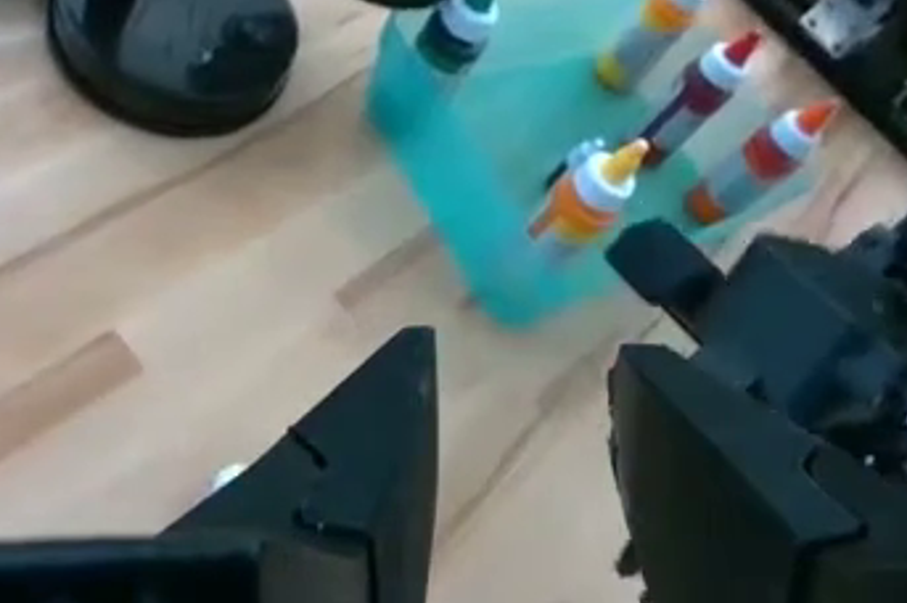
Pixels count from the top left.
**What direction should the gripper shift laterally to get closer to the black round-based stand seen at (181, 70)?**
left

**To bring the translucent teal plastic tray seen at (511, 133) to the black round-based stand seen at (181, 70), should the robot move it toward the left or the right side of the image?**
left

